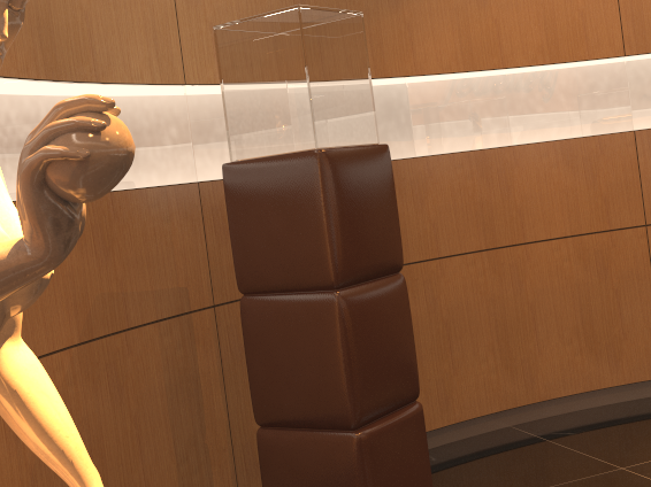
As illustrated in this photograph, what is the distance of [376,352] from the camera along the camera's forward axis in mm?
3616

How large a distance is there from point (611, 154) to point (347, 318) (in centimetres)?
250

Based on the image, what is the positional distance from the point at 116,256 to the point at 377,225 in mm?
968

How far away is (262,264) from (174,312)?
572mm

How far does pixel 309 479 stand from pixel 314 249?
82cm

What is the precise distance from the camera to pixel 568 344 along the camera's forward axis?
539 cm

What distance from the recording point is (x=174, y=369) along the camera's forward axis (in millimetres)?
4010

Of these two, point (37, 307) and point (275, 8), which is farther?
point (275, 8)

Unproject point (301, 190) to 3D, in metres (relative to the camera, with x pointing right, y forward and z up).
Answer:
(-0.08, 3.50, 0.18)

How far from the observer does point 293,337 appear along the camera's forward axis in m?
3.60

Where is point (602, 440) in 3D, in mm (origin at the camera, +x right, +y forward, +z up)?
(1313, 4861, -934)

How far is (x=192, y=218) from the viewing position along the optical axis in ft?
13.6

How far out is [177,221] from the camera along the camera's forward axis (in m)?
4.09

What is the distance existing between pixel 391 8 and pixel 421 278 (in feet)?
4.40

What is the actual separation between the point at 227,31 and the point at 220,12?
722mm

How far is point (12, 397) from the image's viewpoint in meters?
1.48

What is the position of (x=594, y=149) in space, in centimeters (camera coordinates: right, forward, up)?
(143, 539, 50)

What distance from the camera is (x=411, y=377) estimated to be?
3799 mm

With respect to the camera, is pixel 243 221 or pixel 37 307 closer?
pixel 37 307

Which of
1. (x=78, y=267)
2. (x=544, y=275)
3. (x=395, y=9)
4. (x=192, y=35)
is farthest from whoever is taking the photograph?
(x=544, y=275)

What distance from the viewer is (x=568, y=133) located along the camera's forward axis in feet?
17.6

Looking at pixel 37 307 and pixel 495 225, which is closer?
pixel 37 307

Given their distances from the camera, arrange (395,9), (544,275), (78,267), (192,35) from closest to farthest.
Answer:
(78,267)
(192,35)
(395,9)
(544,275)
